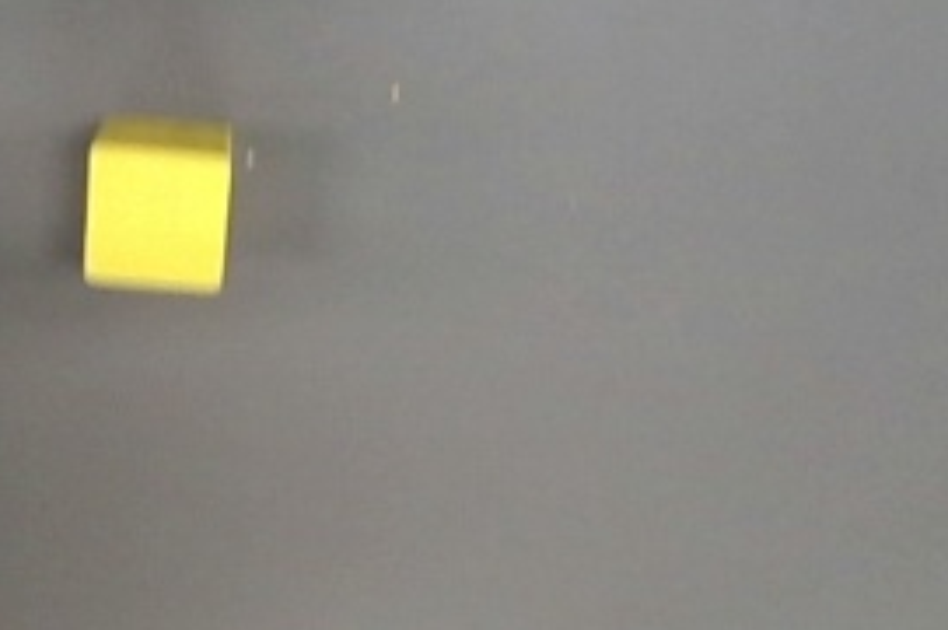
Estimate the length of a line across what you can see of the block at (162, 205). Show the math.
Actual span ≈ 4.9 cm
Edges: (90, 201), (230, 209)
Apparent span = √((230 - 90)² + (209 - 201)²) = 140 px
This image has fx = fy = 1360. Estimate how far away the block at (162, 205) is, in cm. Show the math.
Distance from the camera = focal length × actual span / apparent span = 1360 × 4.9 / 140 = 47.6 cm
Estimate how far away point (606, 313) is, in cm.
53.8
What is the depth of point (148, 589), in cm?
57.1
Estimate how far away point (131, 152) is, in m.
0.470
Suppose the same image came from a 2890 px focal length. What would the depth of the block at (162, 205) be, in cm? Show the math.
Distance from the camera = focal length × actual span / apparent span = 2890 × 4.9 / 140 = 101.2 cm
